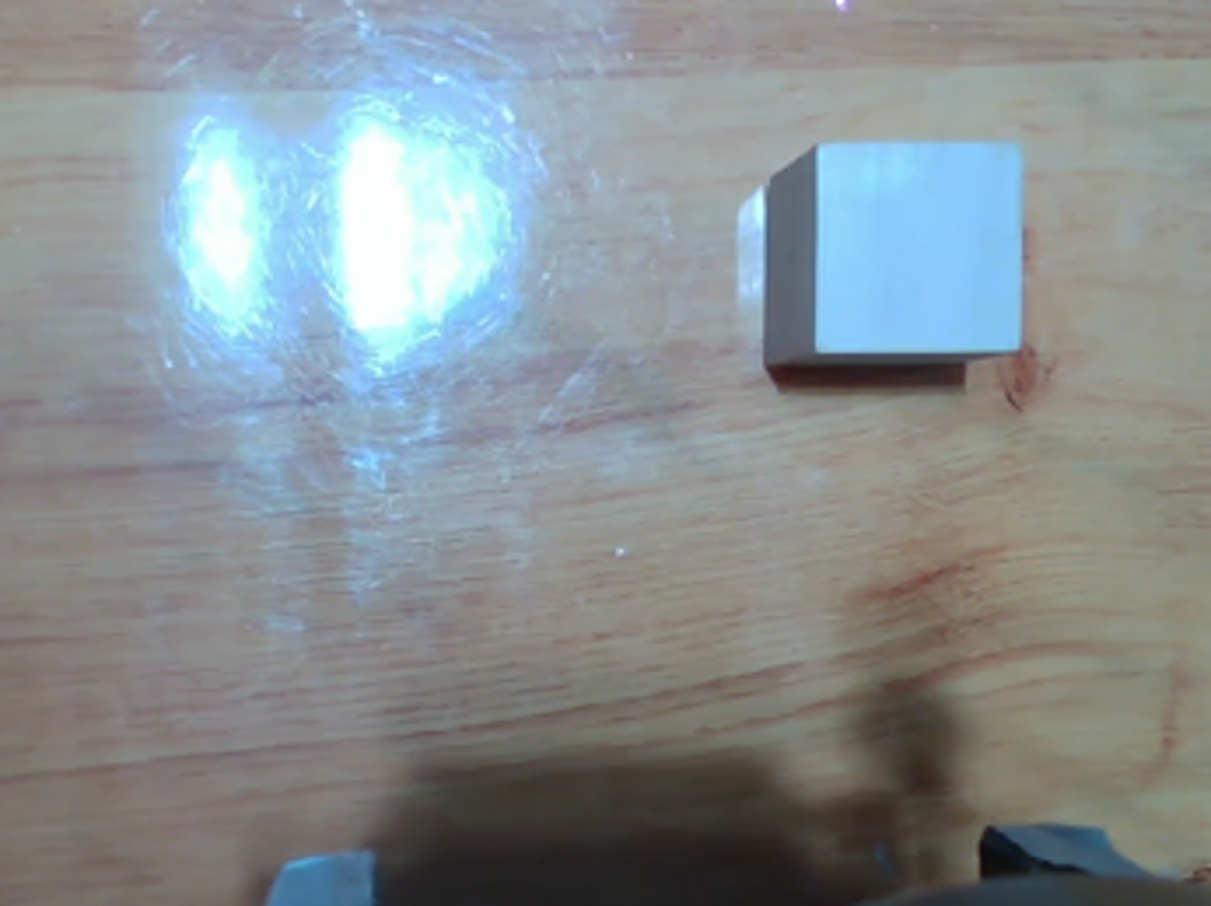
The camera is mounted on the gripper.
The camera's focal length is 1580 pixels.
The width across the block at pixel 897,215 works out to 6.0 cm.
